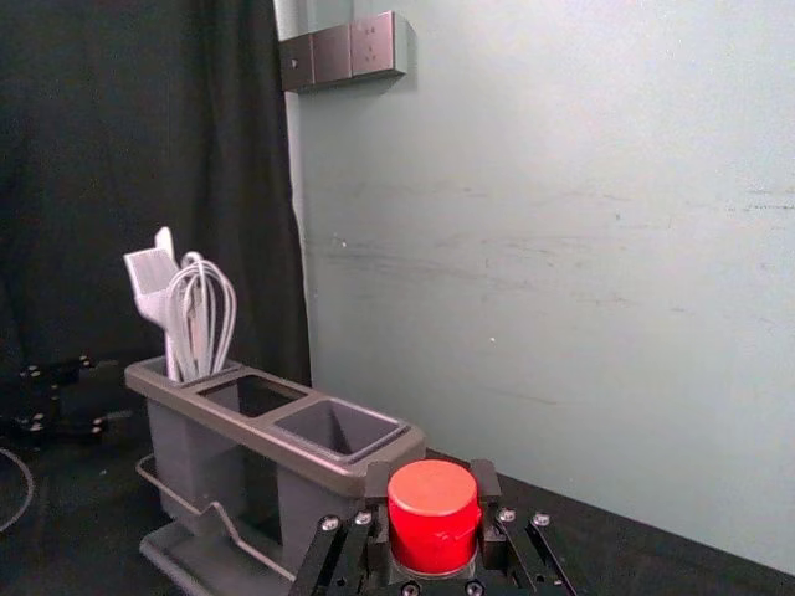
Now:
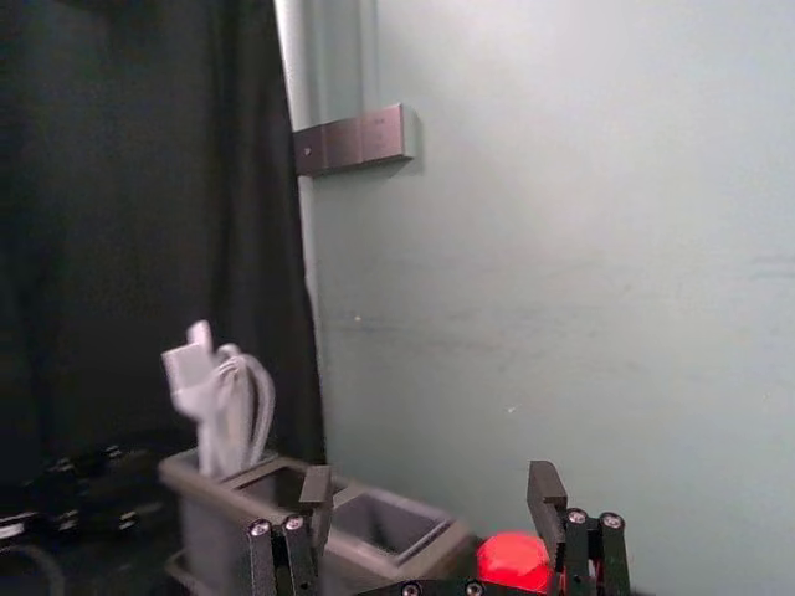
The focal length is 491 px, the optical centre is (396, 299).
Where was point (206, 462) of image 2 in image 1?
[171, 369]
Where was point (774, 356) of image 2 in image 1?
[757, 292]
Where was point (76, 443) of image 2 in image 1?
[59, 358]
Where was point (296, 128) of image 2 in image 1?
[282, 37]
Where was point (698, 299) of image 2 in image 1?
[688, 232]
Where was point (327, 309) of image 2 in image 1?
[313, 234]
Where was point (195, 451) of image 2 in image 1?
[162, 358]
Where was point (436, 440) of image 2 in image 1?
[418, 366]
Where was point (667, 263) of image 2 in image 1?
[660, 194]
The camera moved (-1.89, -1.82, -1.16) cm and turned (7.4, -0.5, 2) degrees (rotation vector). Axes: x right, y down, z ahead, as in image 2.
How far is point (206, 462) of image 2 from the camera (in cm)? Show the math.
Match in image 1: (171, 369)
Lens distortion: small
With the camera's turn undone = (171, 369) rotated by (-7.4, 0.5, -2) degrees = (174, 443)
Shift in x = 174 - 206 = -32 px
Pixels from centre = 174 - 396 = -222 px
Depth = (focal length * move right - pixels from centre * move ahead) / shift = (491 * (-1.89) - (-222) * (-1.16)) / (-32) = (-927.99 - 257.52) / (-32) = -1185.51 / (-32) = 37.0 cm
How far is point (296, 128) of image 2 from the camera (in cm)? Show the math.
Match in image 1: (282, 37)
Lens distortion: small
With the camera's turn undone = (282, 37) rotated by (-7.4, 0.5, -2) degrees = (285, 118)
Shift in x = 285 - 296 = -11 px
Pixels from centre = 285 - 396 = -111 px
Depth = (focal length * move right - pixels from centre * move ahead) / shift = (491 * (-1.89) - (-111) * (-1.16)) / (-11) = (-927.99 - 128.76) / (-11) = -1056.75 / (-11) = 96.1 cm
